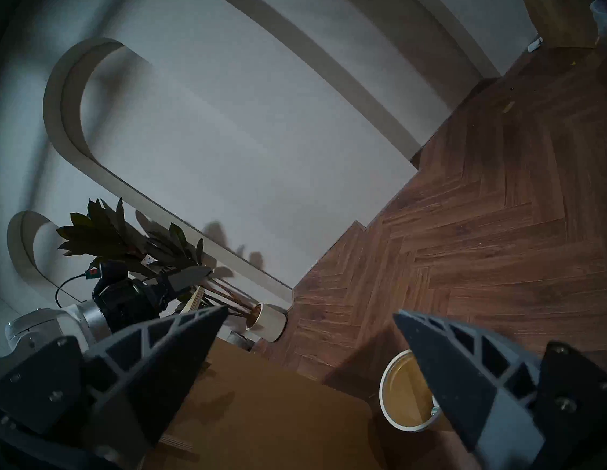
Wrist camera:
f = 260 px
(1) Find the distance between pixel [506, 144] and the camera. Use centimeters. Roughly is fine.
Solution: 106 cm
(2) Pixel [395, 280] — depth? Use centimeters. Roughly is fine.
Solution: 119 cm
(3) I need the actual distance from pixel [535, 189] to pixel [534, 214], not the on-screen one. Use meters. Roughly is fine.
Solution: 0.11 m
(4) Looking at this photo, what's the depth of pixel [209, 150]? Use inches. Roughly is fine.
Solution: 65 in
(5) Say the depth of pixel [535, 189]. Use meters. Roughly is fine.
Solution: 0.82 m
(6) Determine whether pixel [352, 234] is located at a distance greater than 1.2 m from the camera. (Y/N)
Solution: Y
